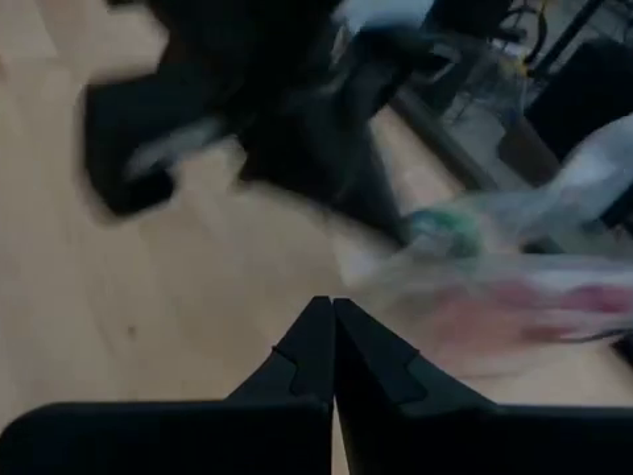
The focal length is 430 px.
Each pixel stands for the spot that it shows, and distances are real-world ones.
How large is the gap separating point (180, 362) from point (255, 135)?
13.0 cm

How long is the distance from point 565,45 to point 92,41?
2.732 m

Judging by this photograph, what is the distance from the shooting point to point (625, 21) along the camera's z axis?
7.301ft

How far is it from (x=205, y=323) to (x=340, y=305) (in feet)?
0.556

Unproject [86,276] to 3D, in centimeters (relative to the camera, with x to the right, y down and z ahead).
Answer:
(-13.5, 2.3, 24.1)

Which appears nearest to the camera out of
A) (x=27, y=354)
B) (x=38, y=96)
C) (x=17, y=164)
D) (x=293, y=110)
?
(x=293, y=110)

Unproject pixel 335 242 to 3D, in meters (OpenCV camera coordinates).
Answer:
(0.014, 0.004, 0.323)

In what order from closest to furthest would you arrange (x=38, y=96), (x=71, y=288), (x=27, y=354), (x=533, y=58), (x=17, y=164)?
(x=27, y=354)
(x=71, y=288)
(x=17, y=164)
(x=38, y=96)
(x=533, y=58)

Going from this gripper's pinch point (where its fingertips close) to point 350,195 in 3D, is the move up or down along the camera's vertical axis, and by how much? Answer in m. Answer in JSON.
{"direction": "up", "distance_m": 0.038}

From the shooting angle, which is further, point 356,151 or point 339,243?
point 339,243

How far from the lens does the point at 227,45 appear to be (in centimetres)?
17.7

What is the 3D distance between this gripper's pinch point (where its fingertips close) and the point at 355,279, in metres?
0.200

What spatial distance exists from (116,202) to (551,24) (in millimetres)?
2959

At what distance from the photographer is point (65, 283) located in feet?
0.768

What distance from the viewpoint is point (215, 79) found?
15.2cm

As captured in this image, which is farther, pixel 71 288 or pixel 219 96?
pixel 71 288

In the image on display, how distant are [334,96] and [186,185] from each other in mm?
161

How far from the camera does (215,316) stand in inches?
10.00

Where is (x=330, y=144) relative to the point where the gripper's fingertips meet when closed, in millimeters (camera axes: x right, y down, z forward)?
(2, -60, 80)

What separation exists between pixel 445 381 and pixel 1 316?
23.6 cm

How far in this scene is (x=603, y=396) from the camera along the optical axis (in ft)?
1.044

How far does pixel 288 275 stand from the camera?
0.291 meters

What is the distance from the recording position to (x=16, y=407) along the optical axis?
0.625 ft

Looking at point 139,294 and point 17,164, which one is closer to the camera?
point 139,294

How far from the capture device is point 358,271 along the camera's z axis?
313 millimetres

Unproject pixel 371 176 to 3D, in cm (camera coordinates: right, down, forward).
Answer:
(2.4, -2.7, 19.4)

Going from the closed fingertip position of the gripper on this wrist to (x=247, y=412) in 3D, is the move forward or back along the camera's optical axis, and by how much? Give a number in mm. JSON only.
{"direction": "back", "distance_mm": 75}
